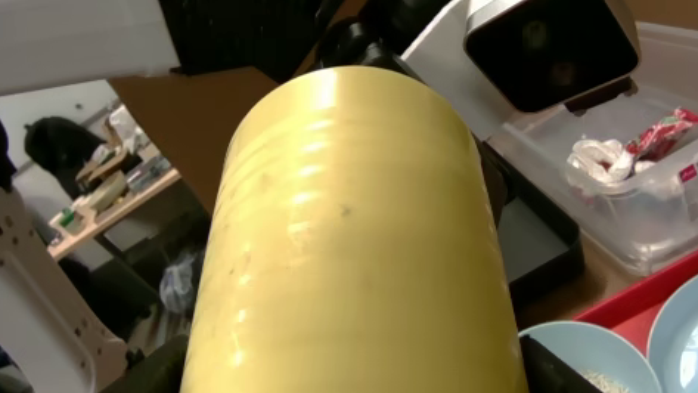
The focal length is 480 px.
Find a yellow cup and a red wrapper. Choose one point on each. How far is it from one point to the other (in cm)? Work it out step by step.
Yellow cup: at (351, 356), depth ≈ 6.8 cm
Red wrapper: at (654, 144), depth ≈ 46.6 cm
Gap across the image ≈ 30.3 cm
Depth gap = 46.6 − 6.8 = 39.8 cm
Total distance = √(gap across the image² + depth gap²) = √(30.3² + 39.8²) = 50.0 cm
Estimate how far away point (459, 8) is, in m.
0.167
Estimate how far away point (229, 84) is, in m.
0.582
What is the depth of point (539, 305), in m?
0.429
